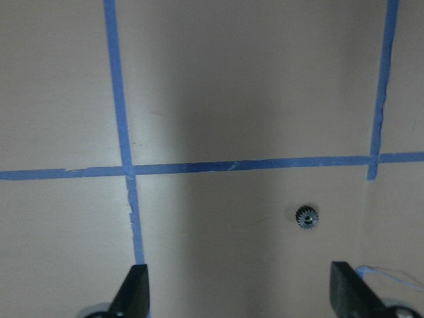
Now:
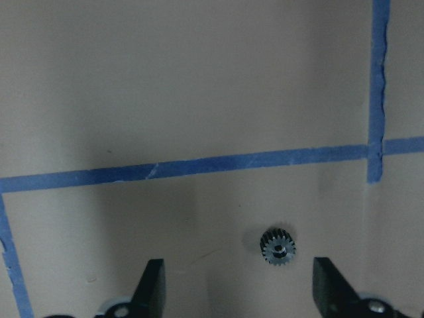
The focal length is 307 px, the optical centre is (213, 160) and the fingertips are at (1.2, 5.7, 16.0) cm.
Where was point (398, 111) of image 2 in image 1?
[390, 136]
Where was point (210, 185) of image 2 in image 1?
[267, 176]
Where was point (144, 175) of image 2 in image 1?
[227, 168]
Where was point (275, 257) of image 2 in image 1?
[305, 224]
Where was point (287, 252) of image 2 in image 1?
[313, 221]
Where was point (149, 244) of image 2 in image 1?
[224, 211]
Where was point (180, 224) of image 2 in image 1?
[245, 200]
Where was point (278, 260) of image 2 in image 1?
[307, 226]
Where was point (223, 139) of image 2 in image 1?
[278, 148]
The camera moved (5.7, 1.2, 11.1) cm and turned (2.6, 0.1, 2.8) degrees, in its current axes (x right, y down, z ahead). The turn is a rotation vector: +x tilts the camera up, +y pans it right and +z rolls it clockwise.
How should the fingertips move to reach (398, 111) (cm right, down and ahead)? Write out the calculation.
Same point in image 1: (390, 136)
Lens distortion: small
With the camera's turn undone = (390, 136) rotated by (-2.6, -0.1, -2.8) degrees = (388, 141)
Shift in y = 141 − 111 = 30 px
Pixels from centre = 141 − 160 = -19 px
Depth = (focal length × move down − pixels from centre × move ahead) ÷ shift = (307 × 1.2 − (-19) × 11.1) ÷ 30 = (368.4 − (-210.9)) ÷ 30 = 579.3 ÷ 30 = 19.3 cm
Right of the camera = (x − centre x) × depth ÷ focal length = (398 − 213) × 19.3 ÷ 307 = 11.6 cm
Down from the camera = (y − centre y) × depth ÷ focal length = (111 − 160) × 19.3 ÷ 307 = -3.1 cm
From the fingertips = (right, down, depth) − fingertips = (11.6, -3.1, 19.3) − (1.2, 5.7, 16.0) = (10.4, -8.8, 3.3) cm
Is that point where the fingertips would close? no
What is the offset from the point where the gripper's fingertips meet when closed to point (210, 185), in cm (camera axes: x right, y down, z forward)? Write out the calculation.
Same point in image 1: (267, 176)
Lens distortion: small
With the camera's turn undone = (267, 176) rotated by (-2.6, -0.1, -2.8) degrees = (268, 187)
Shift in x = 268 − 210 = 58 px
Pixels from centre = 268 − 213 = 55 px
Depth = (focal length × move right − pixels from centre × move ahead) ÷ shift = (307 × 5.7 − 55 × 11.1) ÷ 58 = (1749.9 − 610.5) ÷ 58 = 1139.4 ÷ 58 = 19.6 cm
Right of the camera = (x − centre x) × depth ÷ focal length = (210 − 213) × 19.6 ÷ 307 = -0.2 cm
Down from the camera = (y − centre y) × depth ÷ focal length = (185 − 160) × 19.6 ÷ 307 = 1.6 cm
From the fingertips = (right, down, depth) − fingertips = (-0.2, 1.6, 19.6) − (1.2, 5.7, 16.0) = (-1.4, -4.1, 3.6) cm
Is that point where the fingertips would close? no
